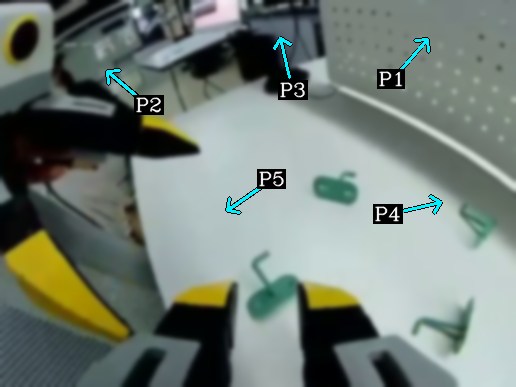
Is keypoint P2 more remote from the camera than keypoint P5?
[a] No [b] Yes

b

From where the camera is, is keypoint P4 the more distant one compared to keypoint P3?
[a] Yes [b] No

b

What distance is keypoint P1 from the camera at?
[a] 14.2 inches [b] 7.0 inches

b

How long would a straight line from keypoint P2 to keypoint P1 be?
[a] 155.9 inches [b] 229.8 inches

b

